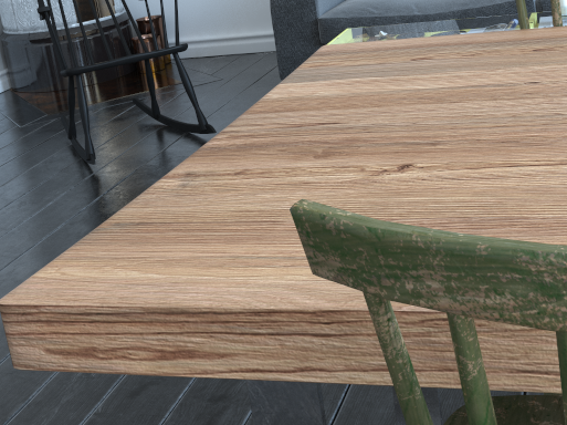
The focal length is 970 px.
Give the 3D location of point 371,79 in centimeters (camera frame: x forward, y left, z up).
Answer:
(141, -13, 19)

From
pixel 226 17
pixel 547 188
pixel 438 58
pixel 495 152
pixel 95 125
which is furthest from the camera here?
pixel 226 17

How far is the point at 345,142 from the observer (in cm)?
113

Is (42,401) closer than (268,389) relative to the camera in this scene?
No

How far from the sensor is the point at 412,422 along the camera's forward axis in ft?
2.15

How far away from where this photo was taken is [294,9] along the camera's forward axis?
4.36 meters

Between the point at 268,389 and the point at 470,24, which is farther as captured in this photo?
the point at 470,24

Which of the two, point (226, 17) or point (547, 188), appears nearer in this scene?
point (547, 188)

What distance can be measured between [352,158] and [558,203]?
0.89 feet

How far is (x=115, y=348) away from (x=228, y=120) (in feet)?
11.6

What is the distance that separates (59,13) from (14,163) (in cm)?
154

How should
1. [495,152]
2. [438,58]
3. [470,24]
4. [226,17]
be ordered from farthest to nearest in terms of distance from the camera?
[470,24] → [226,17] → [438,58] → [495,152]

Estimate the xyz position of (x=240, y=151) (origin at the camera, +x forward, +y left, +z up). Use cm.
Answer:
(115, 5, 7)

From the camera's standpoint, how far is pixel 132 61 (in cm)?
382

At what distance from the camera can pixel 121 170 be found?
3740 mm

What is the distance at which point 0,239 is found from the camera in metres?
3.17

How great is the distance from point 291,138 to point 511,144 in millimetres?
273

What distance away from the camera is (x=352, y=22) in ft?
14.0

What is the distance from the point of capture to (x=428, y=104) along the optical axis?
48.7 inches

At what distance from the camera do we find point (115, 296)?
78 cm

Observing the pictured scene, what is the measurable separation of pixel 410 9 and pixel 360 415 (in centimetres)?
269

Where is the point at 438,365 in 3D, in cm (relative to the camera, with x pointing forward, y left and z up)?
(70, -11, -11)

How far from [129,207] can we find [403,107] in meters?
0.41
